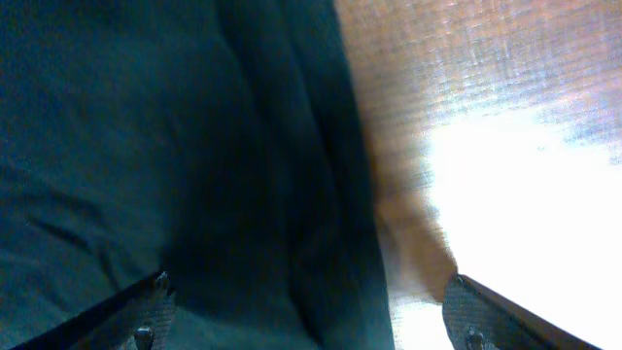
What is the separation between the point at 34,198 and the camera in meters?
0.095

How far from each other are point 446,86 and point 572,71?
0.031 meters

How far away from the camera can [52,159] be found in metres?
0.091

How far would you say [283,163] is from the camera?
0.088 meters

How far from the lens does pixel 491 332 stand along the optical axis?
7.2 cm

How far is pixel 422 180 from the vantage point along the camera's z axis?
0.087m

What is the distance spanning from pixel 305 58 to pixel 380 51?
1.9 centimetres

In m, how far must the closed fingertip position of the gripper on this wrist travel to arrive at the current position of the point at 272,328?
0.019

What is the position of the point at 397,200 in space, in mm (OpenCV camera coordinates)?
(25, 8, 89)

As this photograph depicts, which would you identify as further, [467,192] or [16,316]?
[16,316]

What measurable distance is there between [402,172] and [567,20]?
5.2cm

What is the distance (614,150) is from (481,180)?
0.113 ft

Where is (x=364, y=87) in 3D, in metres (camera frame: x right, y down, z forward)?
(0.015, -0.022, 0.081)

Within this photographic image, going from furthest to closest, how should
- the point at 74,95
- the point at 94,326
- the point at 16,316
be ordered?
the point at 16,316 > the point at 74,95 > the point at 94,326

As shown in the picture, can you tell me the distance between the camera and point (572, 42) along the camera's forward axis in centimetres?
7.6

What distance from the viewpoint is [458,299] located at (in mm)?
87

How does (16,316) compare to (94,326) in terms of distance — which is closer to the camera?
(94,326)

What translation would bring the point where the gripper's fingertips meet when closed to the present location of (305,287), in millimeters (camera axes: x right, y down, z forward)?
(-1, 0, 1)

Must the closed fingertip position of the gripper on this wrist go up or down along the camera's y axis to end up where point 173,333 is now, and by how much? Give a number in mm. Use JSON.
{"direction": "down", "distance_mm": 18}

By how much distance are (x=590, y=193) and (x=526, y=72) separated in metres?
0.040

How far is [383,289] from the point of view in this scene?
3.83 inches

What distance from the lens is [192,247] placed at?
0.313ft

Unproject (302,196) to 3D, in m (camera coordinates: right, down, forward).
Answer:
(-0.002, 0.007, 0.089)

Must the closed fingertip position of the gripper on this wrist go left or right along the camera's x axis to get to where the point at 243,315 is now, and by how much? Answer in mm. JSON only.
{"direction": "left", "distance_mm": 20}

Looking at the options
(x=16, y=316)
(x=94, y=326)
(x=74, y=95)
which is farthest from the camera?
(x=16, y=316)

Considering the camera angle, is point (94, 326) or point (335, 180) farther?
point (335, 180)

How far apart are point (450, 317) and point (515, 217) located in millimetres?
34
